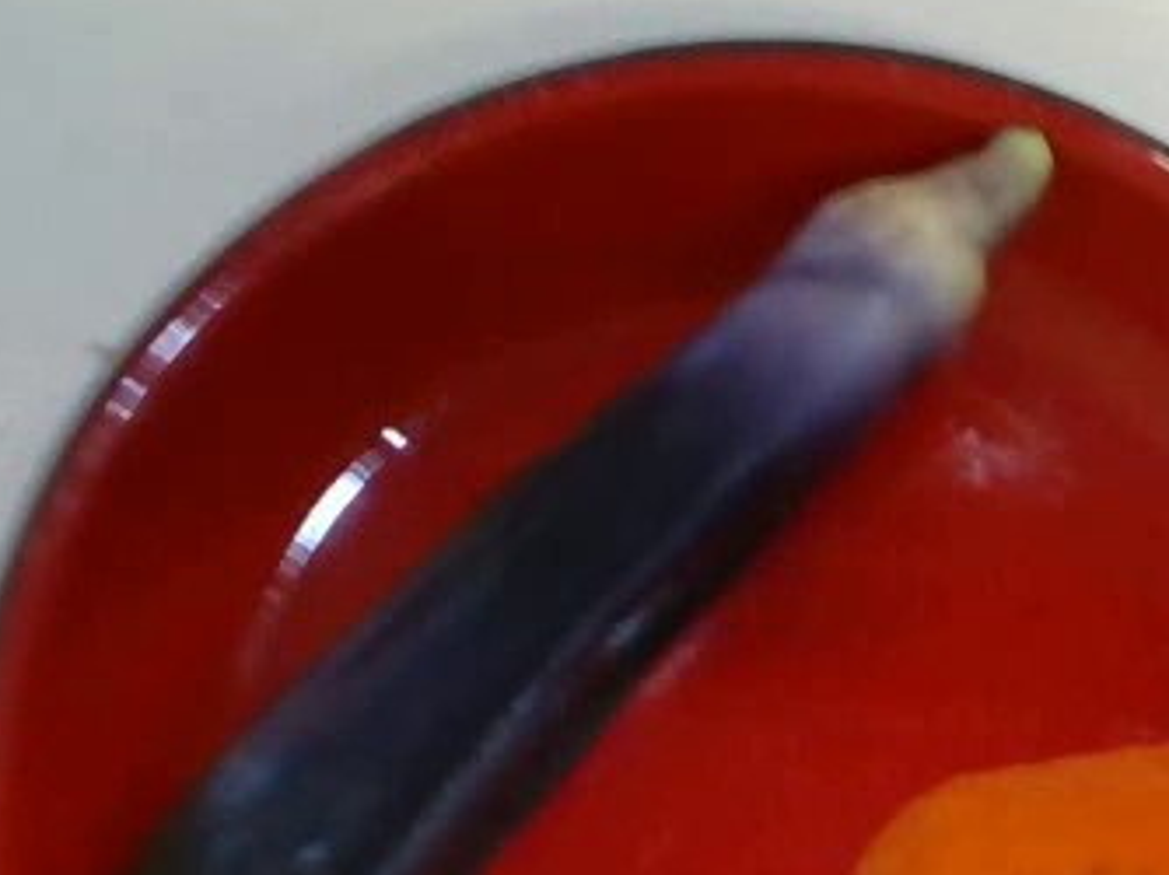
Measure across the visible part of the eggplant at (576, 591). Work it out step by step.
Real size: about 3.5 cm
Edges: (482, 507), (649, 656)
Size in the image = sqrt((649 - 482)^2 + (656 - 507)^2) = 224 px
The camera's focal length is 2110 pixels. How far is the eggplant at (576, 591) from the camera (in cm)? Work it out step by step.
Distance from the camera = focal length * real size / size in the image = 2110 * 3.5 / 224 = 33.0 cm
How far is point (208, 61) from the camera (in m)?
0.39
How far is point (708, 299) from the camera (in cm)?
36.7
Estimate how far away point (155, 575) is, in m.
0.35
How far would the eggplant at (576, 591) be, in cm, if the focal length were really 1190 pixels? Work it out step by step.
Distance from the camera = focal length * real size / size in the image = 1190 * 3.5 / 224 = 18.6 cm
